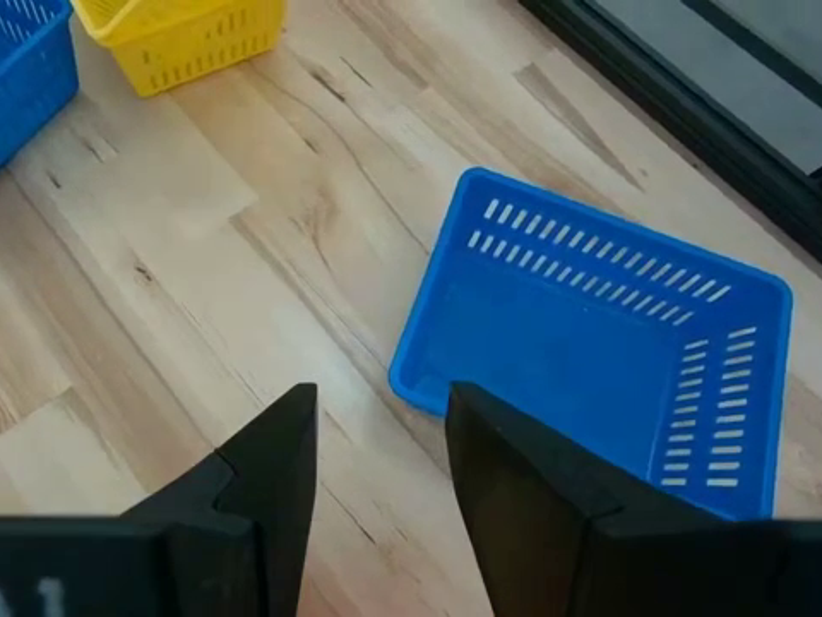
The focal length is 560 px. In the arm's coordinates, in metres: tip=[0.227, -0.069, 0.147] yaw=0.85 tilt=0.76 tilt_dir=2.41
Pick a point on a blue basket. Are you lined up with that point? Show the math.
Blue basket: pixel (600, 343)
Where the gripper would land, going straight down: (347, 487)
Offset right in the picture ≈ 0.129 m
Offset up in the picture ≈ 0.070 m
Picture right, in the arm's axes = (cos(yaw), sin(yaw)) = (cos(0.85), sin(0.85)) = (0.660, 0.751)
Picture up, in the arm's axes = (-sin(yaw), cos(yaw)) = (-0.751, 0.660)
Move = offset right × picture right + offset up × picture up = 0.129 × (0.660, 0.751) + 0.070 × (-0.751, 0.660) = (0.033, 0.143) m
New position = tip + move = (0.227, -0.069) + (0.033, 0.143) = (0.260, 0.074) m
Length of the move = √(0.033² + 0.143²) = 0.147 m
Lined up (within 0.02 m)? 0.147 ≥ 0.02, so no
